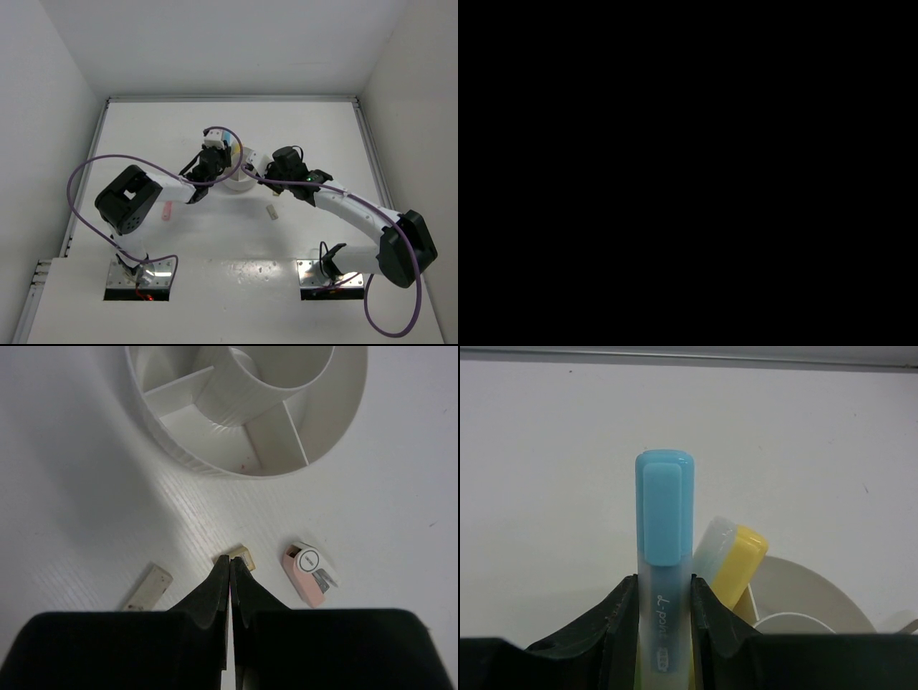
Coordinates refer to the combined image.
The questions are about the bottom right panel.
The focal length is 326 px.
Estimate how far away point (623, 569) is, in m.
0.272
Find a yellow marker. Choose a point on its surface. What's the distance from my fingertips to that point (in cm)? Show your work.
Where the fingertips would meet: at (664, 586), depth ≈ 14.9 cm
Yellow marker: at (736, 564), depth ≈ 16.2 cm
Ahead = object depth − fingertip depth = 16.2 − 14.9 = 1.3 cm
Right of the fingertips ≈ 3.5 cm
Down from the fingertips ≈ -0.9 cm
Distance = √(ahead² + right² + down²) = √(1.3² + 3.5² + (-0.9)²) = 3.8 cm
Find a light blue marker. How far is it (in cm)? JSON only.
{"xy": [664, 586], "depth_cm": 13.0}
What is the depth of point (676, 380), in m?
0.403
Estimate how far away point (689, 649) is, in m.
0.149
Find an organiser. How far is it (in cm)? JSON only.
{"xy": [809, 591], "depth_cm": 19.4}
